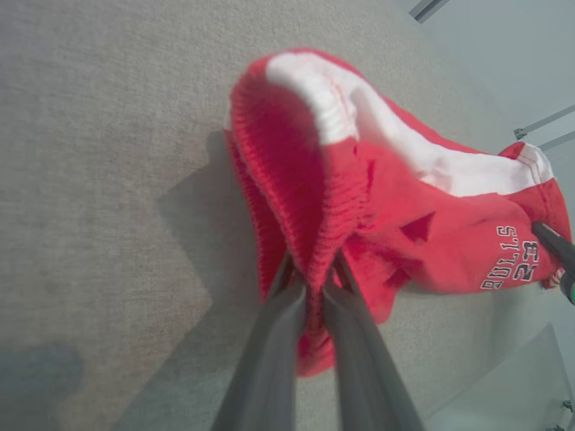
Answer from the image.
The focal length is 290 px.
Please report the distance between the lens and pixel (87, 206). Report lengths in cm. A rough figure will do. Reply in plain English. Close to 11 centimeters.
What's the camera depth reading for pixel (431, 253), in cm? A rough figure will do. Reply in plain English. The depth is 17 centimeters.
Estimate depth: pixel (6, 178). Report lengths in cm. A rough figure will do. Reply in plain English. Roughly 10 centimeters from the viewpoint.
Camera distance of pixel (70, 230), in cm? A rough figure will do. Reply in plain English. Roughly 10 centimeters from the viewpoint.
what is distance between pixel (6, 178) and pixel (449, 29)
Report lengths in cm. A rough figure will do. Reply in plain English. About 103 centimeters, straight-line.
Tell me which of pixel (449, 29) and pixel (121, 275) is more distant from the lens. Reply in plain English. Pixel (449, 29) is more distant.
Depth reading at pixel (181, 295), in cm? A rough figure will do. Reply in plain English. That's 12 centimeters.
